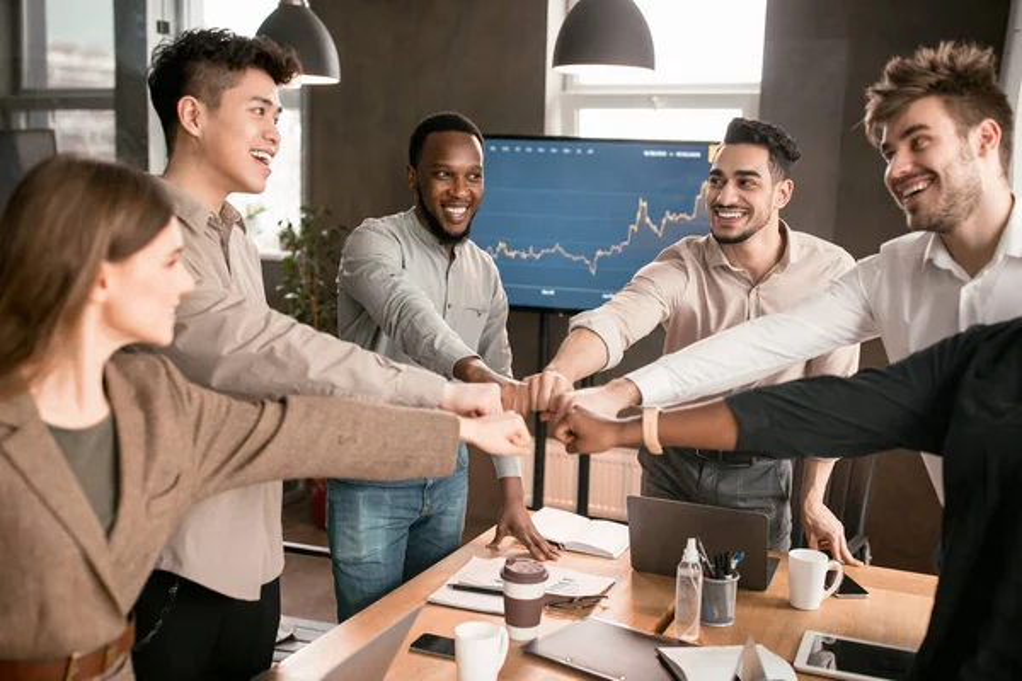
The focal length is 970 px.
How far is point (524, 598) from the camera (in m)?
1.831
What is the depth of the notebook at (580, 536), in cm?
244.7
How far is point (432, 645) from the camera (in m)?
1.786
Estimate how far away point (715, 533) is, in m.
2.107
